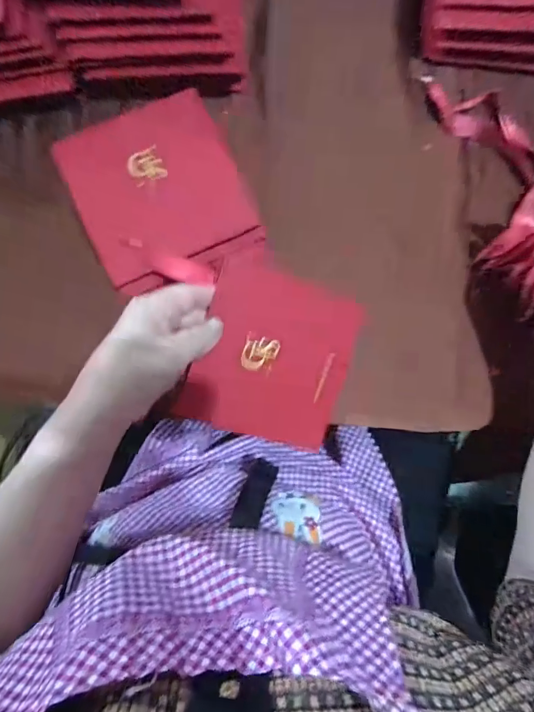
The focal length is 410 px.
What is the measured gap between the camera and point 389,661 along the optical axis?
0.688 ft

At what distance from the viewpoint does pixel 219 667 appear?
0.201 m

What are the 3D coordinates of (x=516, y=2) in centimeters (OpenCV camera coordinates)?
(23.2, -32.9, 38.4)

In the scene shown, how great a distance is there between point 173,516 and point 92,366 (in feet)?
0.548

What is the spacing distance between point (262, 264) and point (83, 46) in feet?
0.769

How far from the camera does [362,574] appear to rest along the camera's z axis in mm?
273

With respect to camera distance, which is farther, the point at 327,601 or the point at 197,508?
the point at 197,508

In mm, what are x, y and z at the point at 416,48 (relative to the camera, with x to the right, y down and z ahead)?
(157, -323, 434)

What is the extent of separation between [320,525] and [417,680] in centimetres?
14.7

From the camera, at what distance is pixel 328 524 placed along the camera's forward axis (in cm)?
36.3

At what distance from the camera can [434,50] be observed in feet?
1.381

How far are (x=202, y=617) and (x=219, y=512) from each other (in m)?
0.127

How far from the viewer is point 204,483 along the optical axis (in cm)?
39.1

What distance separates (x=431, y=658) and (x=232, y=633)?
0.115 meters

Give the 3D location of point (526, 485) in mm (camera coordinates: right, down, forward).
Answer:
(226, 112, 359)

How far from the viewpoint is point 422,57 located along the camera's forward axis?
42.9 cm

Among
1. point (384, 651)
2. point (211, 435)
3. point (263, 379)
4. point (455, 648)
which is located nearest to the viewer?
point (384, 651)

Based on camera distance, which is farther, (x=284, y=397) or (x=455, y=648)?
(x=284, y=397)

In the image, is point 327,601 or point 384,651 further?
point 327,601

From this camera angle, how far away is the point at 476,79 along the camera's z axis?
432 mm

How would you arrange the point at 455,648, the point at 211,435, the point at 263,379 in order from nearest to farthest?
1. the point at 455,648
2. the point at 263,379
3. the point at 211,435

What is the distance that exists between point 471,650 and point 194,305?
28.3cm

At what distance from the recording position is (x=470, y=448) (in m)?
0.444
